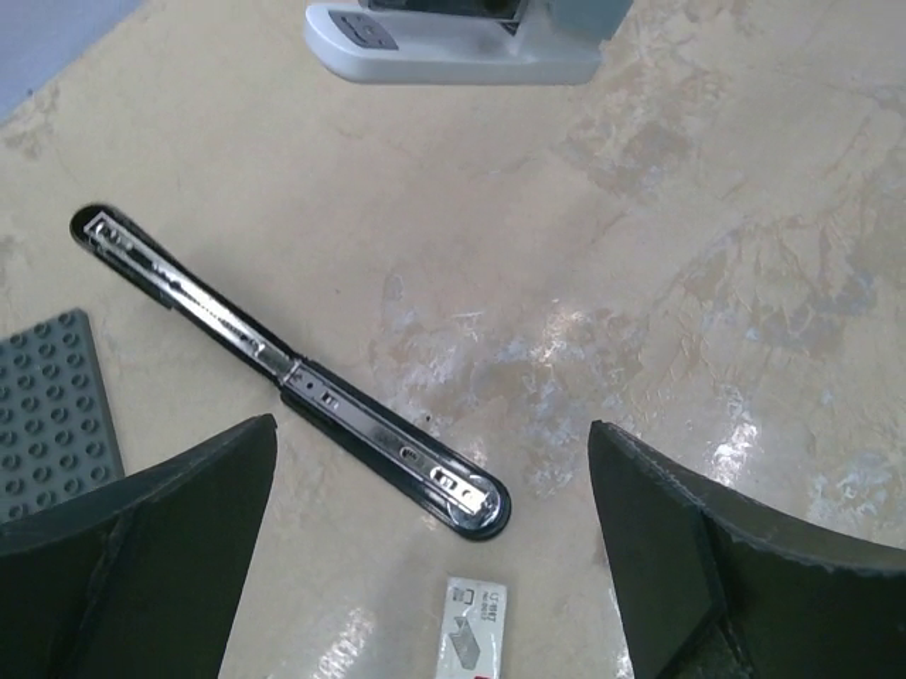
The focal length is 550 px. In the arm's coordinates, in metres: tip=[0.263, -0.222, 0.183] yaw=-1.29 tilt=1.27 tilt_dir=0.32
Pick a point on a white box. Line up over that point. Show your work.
White box: at (470, 654)
Spot straight below the gripper: (473, 513)
Error right in the image ~ -0.001 m
Error up in the image ~ -0.066 m
Image right, in the arm's axes = (cos(yaw), sin(yaw)) = (cos(-1.29), sin(-1.29)) = (0.277, -0.961)
Image up, in the arm's axes = (-sin(yaw), cos(yaw)) = (0.961, 0.277)
Move = error right * image right + error up * image up = -0.001 * (0.277, -0.961) + (-0.066) * (0.961, 0.277) = (-0.064, -0.017) m
New position = tip + move = (0.263, -0.222) + (-0.064, -0.017) = (0.199, -0.239) m
Length of the move = sqrt((-0.064)**2 + (-0.017)**2) = 0.066 m
Lined up before moving (within 0.02 m)? 0.066 >= 0.02, so no
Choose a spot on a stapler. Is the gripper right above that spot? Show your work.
Stapler: at (373, 41)
Spot straight below the gripper: (473, 513)
Error right in the image ~ -0.012 m
Error up in the image ~ 0.095 m
Image right, in the arm's axes = (cos(yaw), sin(yaw)) = (cos(-1.29), sin(-1.29)) = (0.277, -0.961)
Image up, in the arm's axes = (-sin(yaw), cos(yaw)) = (0.961, 0.277)
Move = error right * image right + error up * image up = -0.012 * (0.277, -0.961) + 0.095 * (0.961, 0.277) = (0.088, 0.038) m
New position = tip + move = (0.263, -0.222) + (0.088, 0.038) = (0.351, -0.184) m
Length of the move = sqrt(0.088**2 + 0.038**2) = 0.096 m
Lined up (within 0.02 m)? 0.096 >= 0.02, so no
